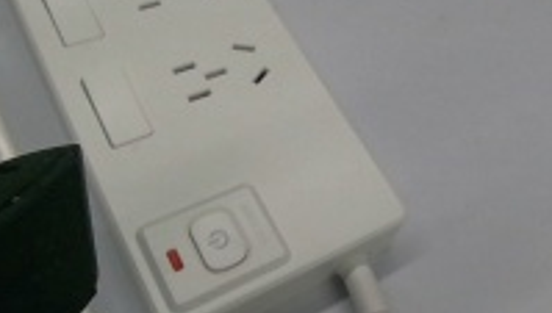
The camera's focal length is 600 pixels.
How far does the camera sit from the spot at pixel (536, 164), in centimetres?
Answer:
Roughly 23.2 centimetres.
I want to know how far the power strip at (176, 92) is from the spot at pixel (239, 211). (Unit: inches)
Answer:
Roughly 1.9 inches.
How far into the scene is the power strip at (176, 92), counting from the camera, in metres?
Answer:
Roughly 0.207 metres.
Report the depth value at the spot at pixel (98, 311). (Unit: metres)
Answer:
Roughly 0.194 metres.
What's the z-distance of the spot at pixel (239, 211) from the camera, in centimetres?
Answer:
Roughly 18.6 centimetres.
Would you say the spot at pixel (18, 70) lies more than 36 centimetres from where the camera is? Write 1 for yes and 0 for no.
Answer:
0
